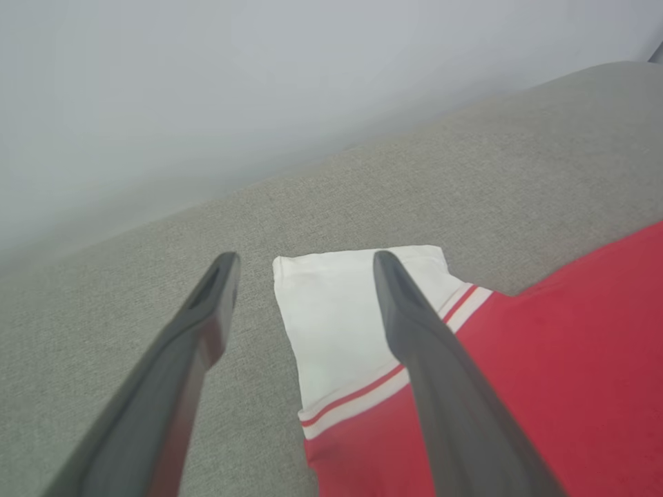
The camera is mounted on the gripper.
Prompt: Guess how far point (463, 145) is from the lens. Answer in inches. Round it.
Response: 15

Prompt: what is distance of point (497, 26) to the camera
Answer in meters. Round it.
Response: 0.49

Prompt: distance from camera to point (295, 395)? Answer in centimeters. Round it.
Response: 22

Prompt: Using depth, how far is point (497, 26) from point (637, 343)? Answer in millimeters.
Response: 469

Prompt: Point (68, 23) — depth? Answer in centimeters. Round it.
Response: 29

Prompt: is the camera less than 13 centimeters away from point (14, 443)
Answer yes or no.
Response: No

